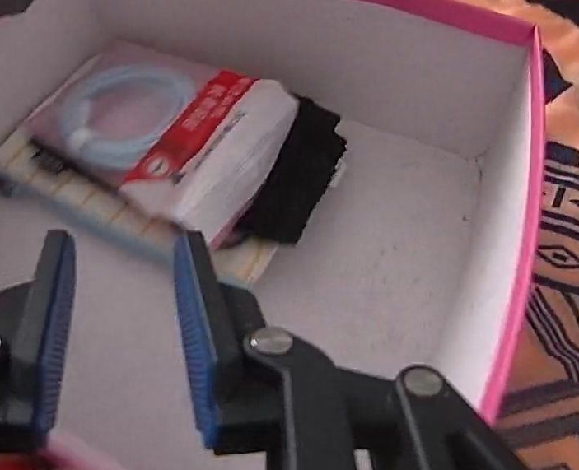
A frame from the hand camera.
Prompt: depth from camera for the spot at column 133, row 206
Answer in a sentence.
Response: From the lens, the spot at column 133, row 206 is about 26.7 centimeters away.

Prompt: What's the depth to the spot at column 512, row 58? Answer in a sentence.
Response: The z-distance from the camera to the spot at column 512, row 58 is 23.1 centimeters.

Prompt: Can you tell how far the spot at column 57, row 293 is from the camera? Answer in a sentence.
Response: In camera coordinates, the spot at column 57, row 293 has a depth of 8.9 centimeters.

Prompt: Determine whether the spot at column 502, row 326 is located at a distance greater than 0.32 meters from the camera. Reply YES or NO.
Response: NO

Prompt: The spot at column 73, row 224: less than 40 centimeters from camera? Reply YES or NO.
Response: YES

